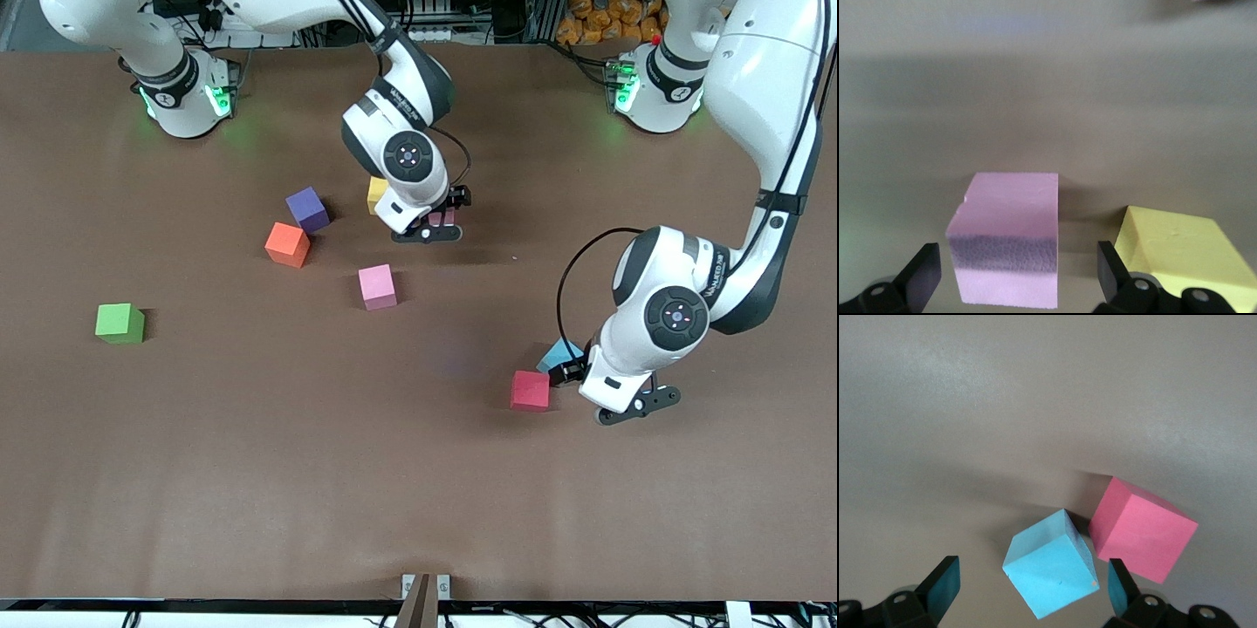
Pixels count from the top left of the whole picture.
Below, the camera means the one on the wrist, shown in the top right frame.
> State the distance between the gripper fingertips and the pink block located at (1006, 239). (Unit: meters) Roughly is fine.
0.03 metres
